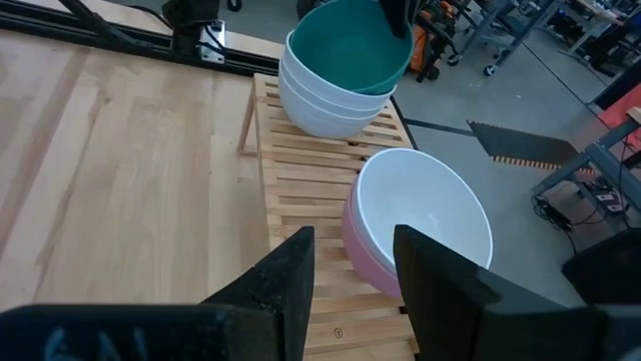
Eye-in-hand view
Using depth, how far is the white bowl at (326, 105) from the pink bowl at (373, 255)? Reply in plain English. roughly 17.7cm
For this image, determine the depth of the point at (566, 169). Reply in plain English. About 236.7cm from the camera.
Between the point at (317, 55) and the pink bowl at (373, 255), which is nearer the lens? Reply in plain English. The pink bowl at (373, 255), by the look of it.
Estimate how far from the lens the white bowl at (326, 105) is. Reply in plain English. Roughly 36.4cm from the viewpoint.
